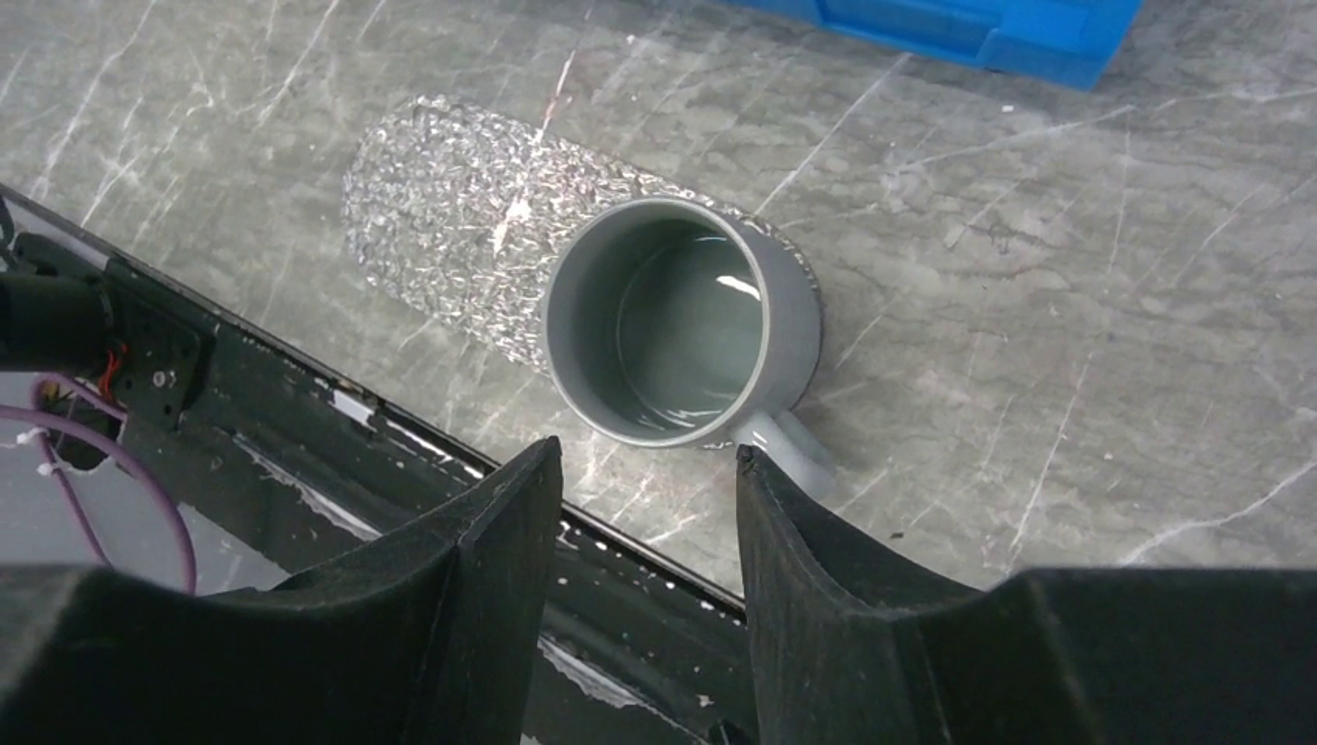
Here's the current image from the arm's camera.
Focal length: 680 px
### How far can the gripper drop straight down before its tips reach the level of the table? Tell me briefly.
The fingertips are 17.8 cm off the table.

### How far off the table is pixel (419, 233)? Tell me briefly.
Relative to the table, the height of pixel (419, 233) is 0.0 cm.

